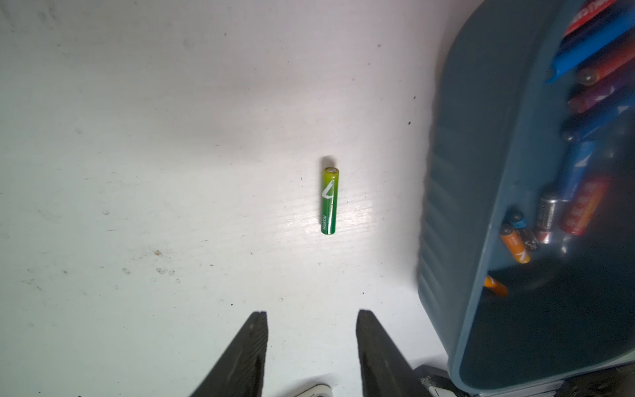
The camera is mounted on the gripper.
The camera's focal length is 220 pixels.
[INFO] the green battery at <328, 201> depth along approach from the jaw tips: 6 cm
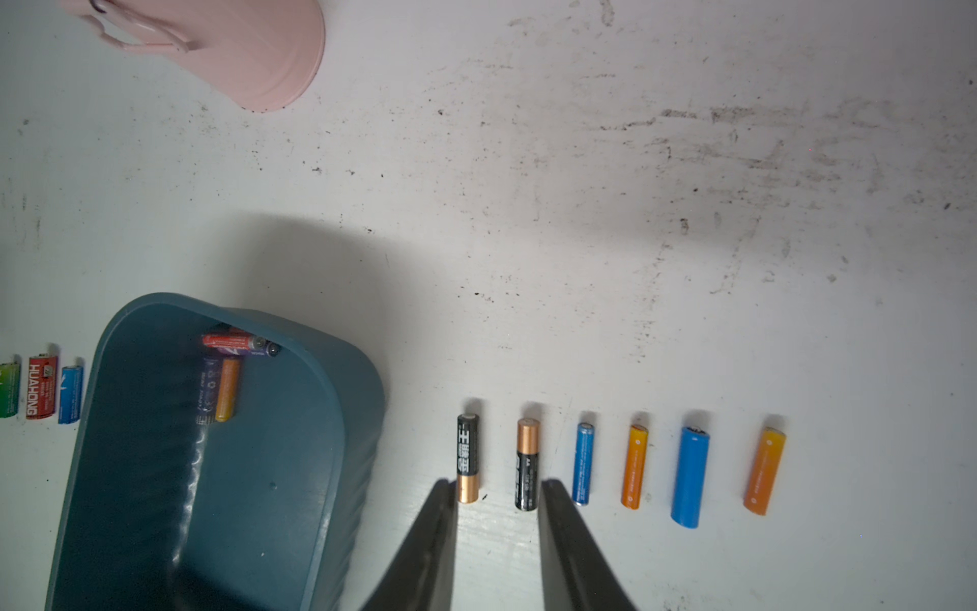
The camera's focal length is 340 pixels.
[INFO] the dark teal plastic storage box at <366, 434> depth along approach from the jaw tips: 8 cm
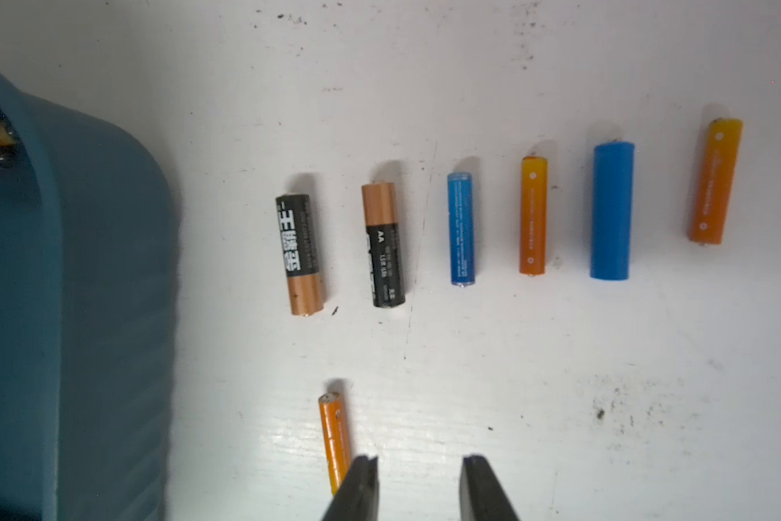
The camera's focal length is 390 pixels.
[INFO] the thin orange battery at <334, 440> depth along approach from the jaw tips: 6 cm
